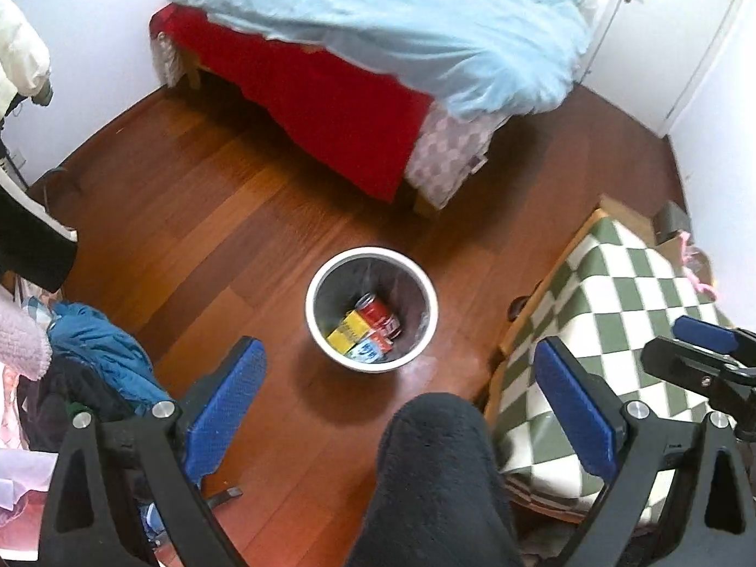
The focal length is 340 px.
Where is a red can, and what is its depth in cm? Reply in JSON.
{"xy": [372, 309], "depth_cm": 72.9}
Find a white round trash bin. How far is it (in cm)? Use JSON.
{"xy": [351, 274], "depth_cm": 68.8}
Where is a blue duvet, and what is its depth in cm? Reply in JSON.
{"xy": [466, 33], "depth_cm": 62.3}
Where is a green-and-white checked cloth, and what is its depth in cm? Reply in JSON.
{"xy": [615, 294], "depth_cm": 50.8}
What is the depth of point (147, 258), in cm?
81.6
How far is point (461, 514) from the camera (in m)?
0.250
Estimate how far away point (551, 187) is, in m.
1.303
